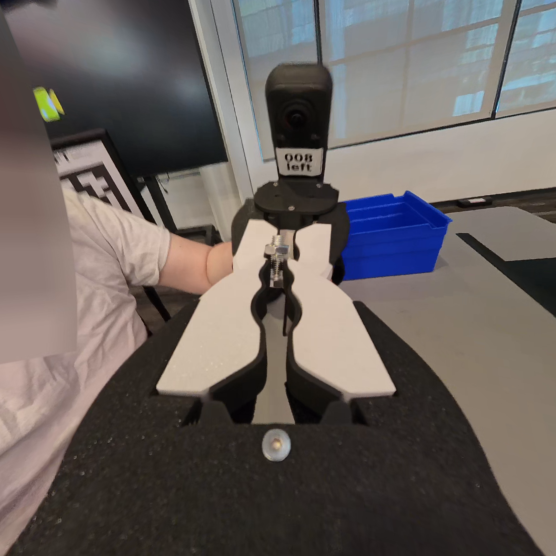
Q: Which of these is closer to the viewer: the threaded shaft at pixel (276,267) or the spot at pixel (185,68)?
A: The threaded shaft at pixel (276,267).
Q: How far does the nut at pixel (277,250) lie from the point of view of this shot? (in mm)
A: 137 mm.
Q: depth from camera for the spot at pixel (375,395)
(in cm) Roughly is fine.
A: 6 cm.
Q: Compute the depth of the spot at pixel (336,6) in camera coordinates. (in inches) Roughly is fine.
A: 80 in.
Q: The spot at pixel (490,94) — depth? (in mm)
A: 2172 mm.
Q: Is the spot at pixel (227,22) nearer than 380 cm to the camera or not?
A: Yes.
